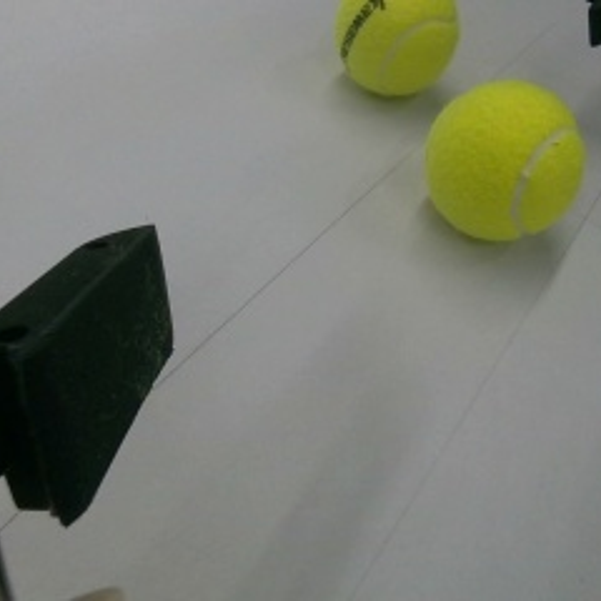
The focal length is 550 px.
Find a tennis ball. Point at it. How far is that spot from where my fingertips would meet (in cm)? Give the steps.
Where the fingertips would meet: at (389, 277), depth ~ 10.8 cm
Tennis ball: at (396, 33), depth ~ 26.5 cm
Forward = object depth - fingertip depth = 26.5 - 10.8 = 15.7 cm
Right of the fingertips ~ 1.1 cm
Down from the fingertips ~ -12.6 cm
Straight-line distance = sqrt(forward**2 + right**2 + down**2) = sqrt(15.7**2 + 1.1**2 + (-12.6)**2) = 20.2 cm
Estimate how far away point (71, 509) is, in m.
0.071
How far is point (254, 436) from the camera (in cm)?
17.9
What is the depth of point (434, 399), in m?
0.198
